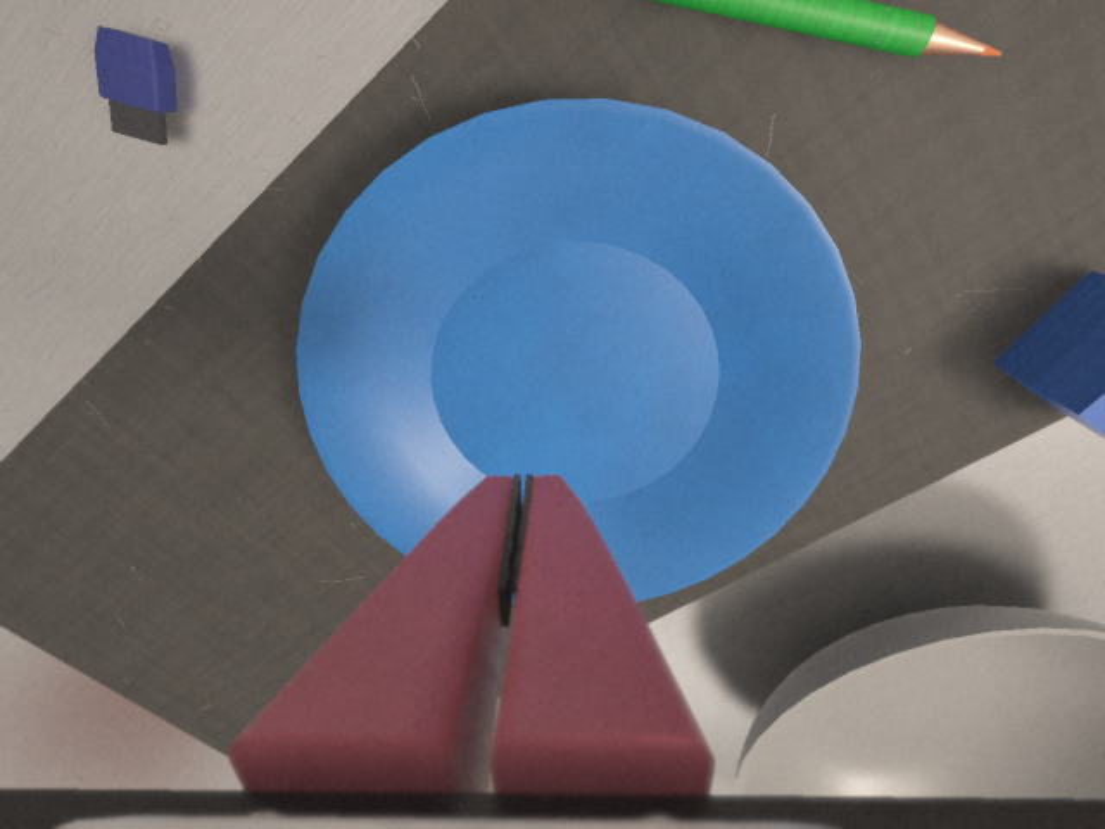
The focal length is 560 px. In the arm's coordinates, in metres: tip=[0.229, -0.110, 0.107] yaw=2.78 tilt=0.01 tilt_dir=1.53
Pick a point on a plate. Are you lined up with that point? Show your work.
Plate: pixel (584, 334)
Spot straight below the gripper: (540, 338)
Offset right in the image ≈ 0.016 m
Offset up in the image ≈ 0.001 m
Image right, in the arm's axes = (cos(yaw), sin(yaw)) = (cos(2.78), sin(2.78)) = (-0.935, 0.354)
Image up, in the arm's axes = (-sin(yaw), cos(yaw)) = (-0.354, -0.935)
Move = offset right × image right + offset up × image up = 0.016 × (-0.935, 0.354) + 0.001 × (-0.354, -0.935) = (-0.015, 0.005) m
Goal = tip + move = (0.229, -0.110) + (-0.015, 0.005) = (0.214, -0.105) m
Distance to move = √((-0.015)² + 0.005²) = 0.016 m
Lined up (within 0.02 m)? 0.016 < 0.02, so yes
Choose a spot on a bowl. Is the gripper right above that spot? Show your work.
Bowl: pixel (940, 710)
Spot straight below the gripper: (540, 338)
Offset right in the image ≈ 0.196 m
Offset up in the image ≈ -0.208 m
Image right, in the arm's axes = (cos(yaw), sin(yaw)) = (cos(2.78), sin(2.78)) = (-0.935, 0.354)
Image up, in the arm's axes = (-sin(yaw), cos(yaw)) = (-0.354, -0.935)
Move = offset right × image right + offset up × image up = 0.196 × (-0.935, 0.354) + (-0.208) × (-0.354, -0.935) = (-0.110, 0.264) m
Goal = tip + move = (0.229, -0.110) + (-0.110, 0.264) = (0.119, 0.154) m
Distance to move = √((-0.110)² + 0.264²) = 0.286 m
Lined up (within 0.02 m)? 0.286 ≥ 0.02, so no
